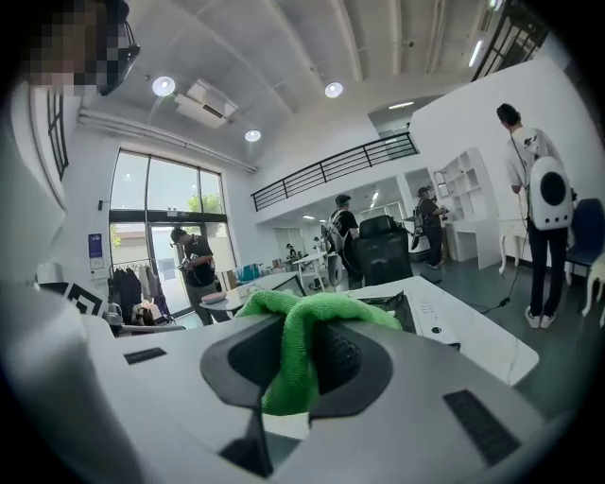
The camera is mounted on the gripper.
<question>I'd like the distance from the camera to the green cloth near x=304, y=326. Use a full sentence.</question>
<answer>Seen from the camera, the green cloth near x=304, y=326 lies at a depth of 0.08 metres.</answer>
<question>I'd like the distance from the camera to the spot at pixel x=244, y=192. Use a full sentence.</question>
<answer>Seen from the camera, the spot at pixel x=244, y=192 lies at a depth of 5.22 metres.</answer>
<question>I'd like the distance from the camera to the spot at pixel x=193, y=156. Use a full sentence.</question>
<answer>Seen from the camera, the spot at pixel x=193, y=156 lies at a depth of 3.47 metres.</answer>
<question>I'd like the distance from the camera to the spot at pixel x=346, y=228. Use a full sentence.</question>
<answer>Seen from the camera, the spot at pixel x=346, y=228 lies at a depth of 1.73 metres.</answer>
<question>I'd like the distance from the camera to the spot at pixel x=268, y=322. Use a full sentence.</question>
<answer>Seen from the camera, the spot at pixel x=268, y=322 lies at a depth of 0.08 metres.</answer>
